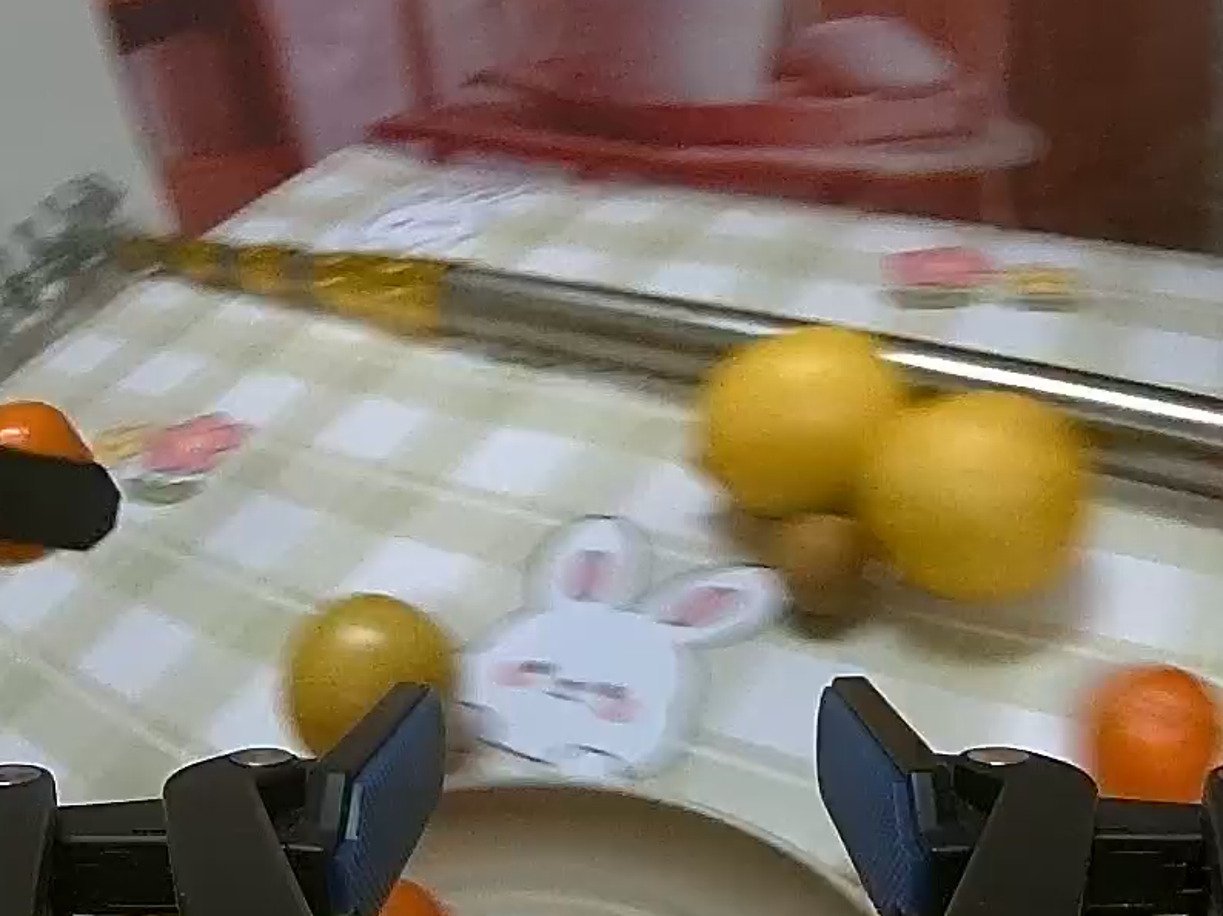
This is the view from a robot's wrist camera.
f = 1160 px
In standard pixel coordinates, does the small orange fruit seen at (1159, 730) have a larger x-coordinate than the yellow-green fruit seen at (971, 501)?
[A] yes
[B] no
A
A tight bounding box around the yellow-green fruit seen at (971, 501) must grow to also include the small orange fruit seen at (1159, 730). Which side edge has to be pushed outward, the left or right one?
[A] right
[B] left
A
